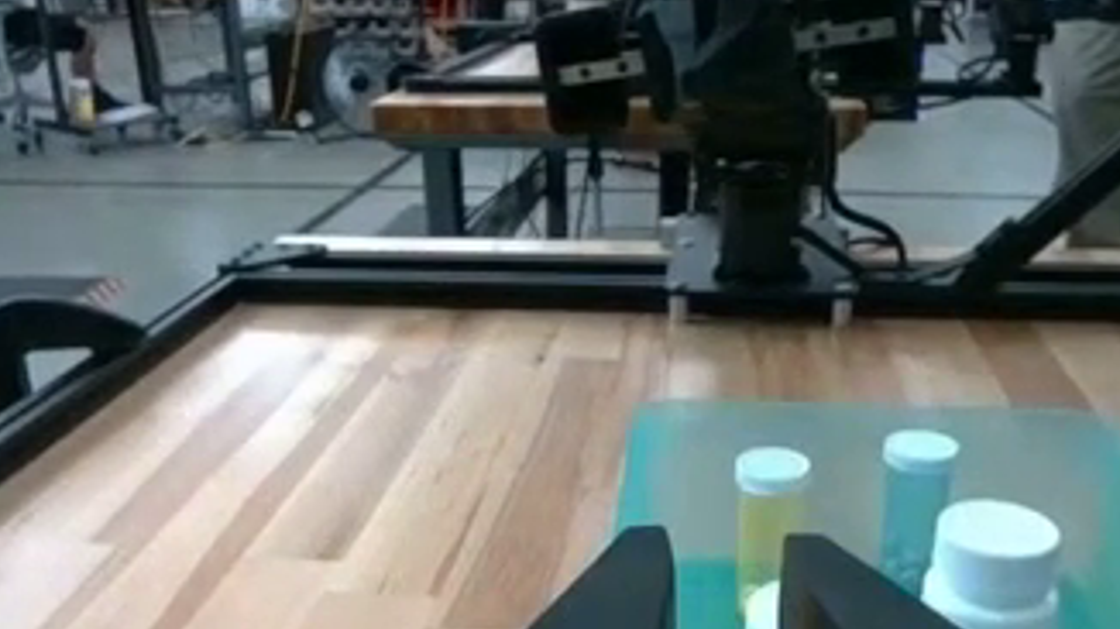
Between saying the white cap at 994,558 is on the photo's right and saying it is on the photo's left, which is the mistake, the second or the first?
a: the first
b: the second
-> b
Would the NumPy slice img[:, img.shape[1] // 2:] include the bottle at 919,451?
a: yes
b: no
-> a
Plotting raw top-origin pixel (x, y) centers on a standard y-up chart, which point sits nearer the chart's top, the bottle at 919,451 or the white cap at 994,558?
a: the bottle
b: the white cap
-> b
